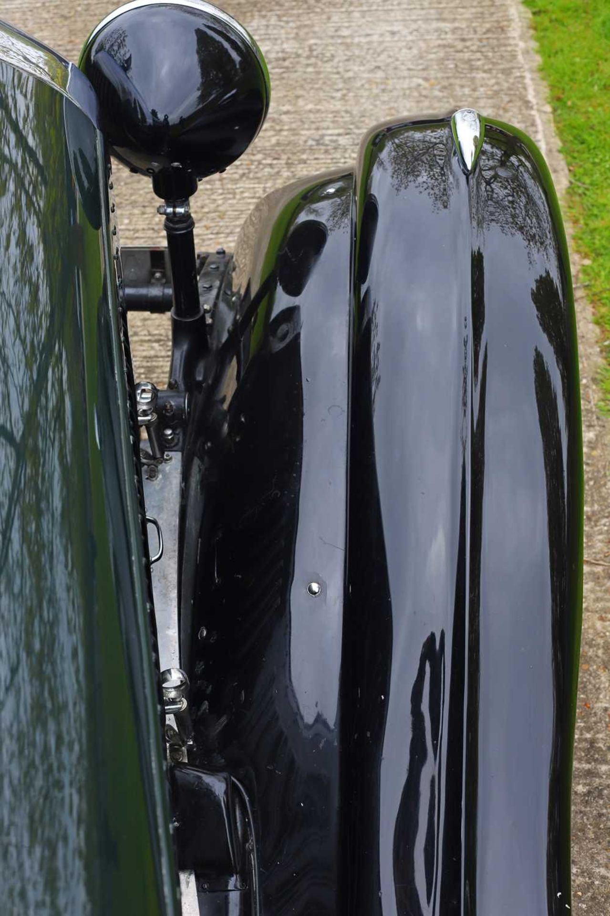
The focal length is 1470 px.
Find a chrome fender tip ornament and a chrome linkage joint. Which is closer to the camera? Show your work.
Chrome fender tip ornament: pixel (468, 137), depth ~ 169.3 cm
Chrome linkage joint: pixel (178, 702), depth ~ 136.4 cm
Depths: 136.4 < 169.3
Closer: chrome linkage joint
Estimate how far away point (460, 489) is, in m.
1.42
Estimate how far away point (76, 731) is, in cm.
109.9
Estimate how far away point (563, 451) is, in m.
1.50
